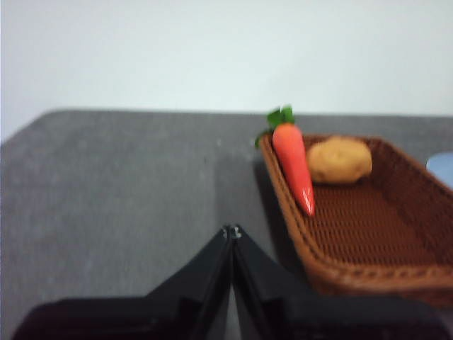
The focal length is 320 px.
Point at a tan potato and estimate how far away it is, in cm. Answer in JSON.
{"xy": [338, 159], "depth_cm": 41.2}
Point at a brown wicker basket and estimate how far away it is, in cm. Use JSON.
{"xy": [378, 237], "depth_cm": 34.8}
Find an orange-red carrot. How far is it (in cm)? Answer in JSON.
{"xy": [287, 138], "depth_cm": 42.9}
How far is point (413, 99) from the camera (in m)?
0.809
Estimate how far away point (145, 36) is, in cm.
65.4
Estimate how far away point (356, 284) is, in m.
0.222
